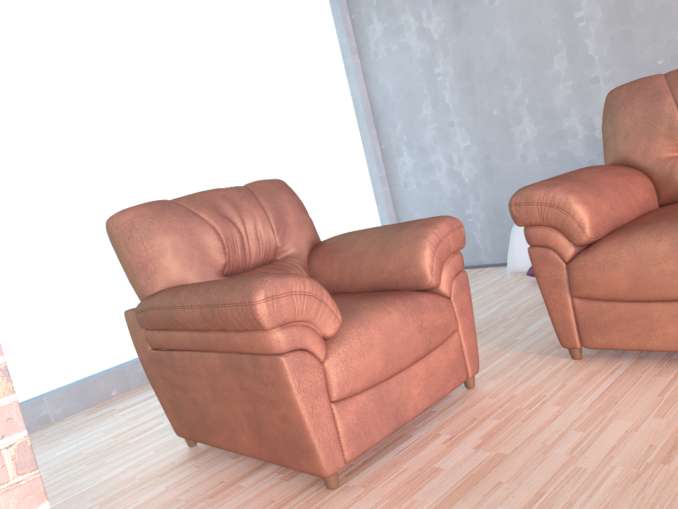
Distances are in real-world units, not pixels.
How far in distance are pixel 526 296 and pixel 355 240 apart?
138cm

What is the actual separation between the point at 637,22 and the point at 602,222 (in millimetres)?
1879

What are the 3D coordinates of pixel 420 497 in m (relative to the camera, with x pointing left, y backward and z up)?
(-0.20, -1.48, -0.61)

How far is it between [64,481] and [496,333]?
1.87 metres

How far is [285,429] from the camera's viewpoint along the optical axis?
1.62 m

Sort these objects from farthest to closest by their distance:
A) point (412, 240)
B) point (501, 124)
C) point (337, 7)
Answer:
1. point (337, 7)
2. point (501, 124)
3. point (412, 240)

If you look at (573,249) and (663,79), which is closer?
(573,249)

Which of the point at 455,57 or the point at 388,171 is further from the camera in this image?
the point at 388,171

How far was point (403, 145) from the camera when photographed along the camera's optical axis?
463cm

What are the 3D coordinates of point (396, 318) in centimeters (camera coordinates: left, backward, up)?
(-18, -180, -20)

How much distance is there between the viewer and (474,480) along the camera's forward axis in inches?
58.9

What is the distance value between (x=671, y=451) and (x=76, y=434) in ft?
7.87

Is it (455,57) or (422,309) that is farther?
(455,57)

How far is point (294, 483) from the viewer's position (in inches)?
67.3

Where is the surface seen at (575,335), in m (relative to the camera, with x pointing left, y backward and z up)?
(-0.84, -2.08, -0.29)

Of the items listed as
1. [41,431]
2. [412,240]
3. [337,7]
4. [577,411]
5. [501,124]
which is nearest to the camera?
[577,411]

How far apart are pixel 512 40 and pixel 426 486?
3.14 metres

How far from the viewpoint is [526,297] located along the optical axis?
3.20 meters

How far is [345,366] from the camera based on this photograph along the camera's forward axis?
1.63 meters

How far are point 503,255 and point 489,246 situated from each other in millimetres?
122

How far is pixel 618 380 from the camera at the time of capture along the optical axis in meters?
1.88

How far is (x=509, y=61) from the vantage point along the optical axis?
3842 mm

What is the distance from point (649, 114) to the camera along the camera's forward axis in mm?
2400
